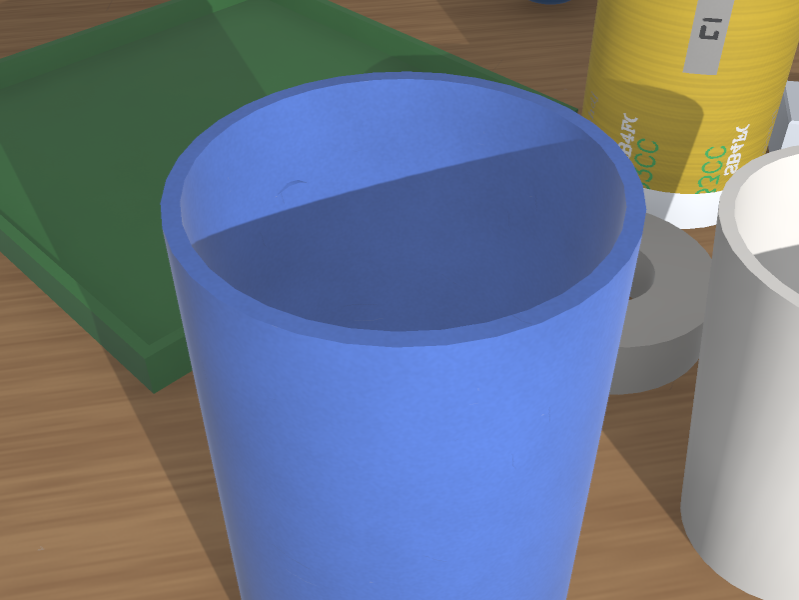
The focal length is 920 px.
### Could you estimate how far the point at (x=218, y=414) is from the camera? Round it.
Seen from the camera, the point at (x=218, y=414) lies at a depth of 15 cm.

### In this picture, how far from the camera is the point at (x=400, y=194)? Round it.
The point at (x=400, y=194) sits 19 cm from the camera.

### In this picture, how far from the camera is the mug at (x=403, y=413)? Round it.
The z-distance from the camera to the mug at (x=403, y=413) is 13 cm.

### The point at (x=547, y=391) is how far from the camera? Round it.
The point at (x=547, y=391) sits 13 cm from the camera.

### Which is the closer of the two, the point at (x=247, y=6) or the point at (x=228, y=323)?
Of the point at (x=247, y=6) and the point at (x=228, y=323), the one in front from the camera's view is the point at (x=228, y=323).

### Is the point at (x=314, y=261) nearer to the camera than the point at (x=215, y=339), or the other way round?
From the camera's viewpoint, the closer of the point at (x=215, y=339) and the point at (x=314, y=261) is the point at (x=215, y=339).

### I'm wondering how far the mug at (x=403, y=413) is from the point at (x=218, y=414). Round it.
The direct distance between the point at (x=218, y=414) and the mug at (x=403, y=413) works out to 4 cm.

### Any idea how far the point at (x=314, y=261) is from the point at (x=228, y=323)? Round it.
The point at (x=314, y=261) and the point at (x=228, y=323) sit about 7 cm from each other.

